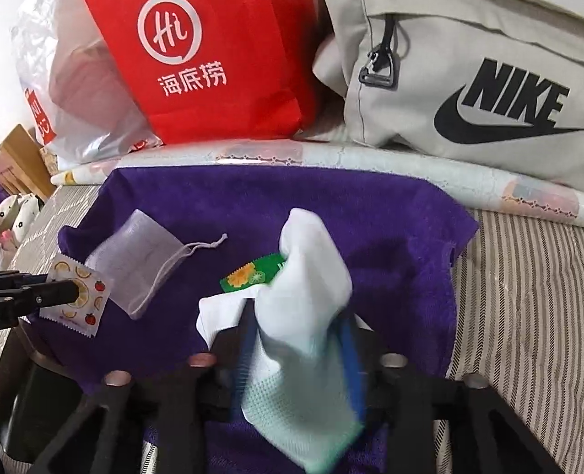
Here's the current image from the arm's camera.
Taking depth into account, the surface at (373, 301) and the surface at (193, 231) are 161 millimeters apart.
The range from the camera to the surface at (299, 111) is 267 millimeters.
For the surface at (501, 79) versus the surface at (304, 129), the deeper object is the surface at (304, 129).
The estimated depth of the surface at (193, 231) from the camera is 239 millimeters.
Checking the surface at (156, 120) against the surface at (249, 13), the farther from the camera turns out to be the surface at (156, 120).
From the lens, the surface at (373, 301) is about 168 millimeters away.
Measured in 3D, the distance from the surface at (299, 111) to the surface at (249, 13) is 115 millimeters.
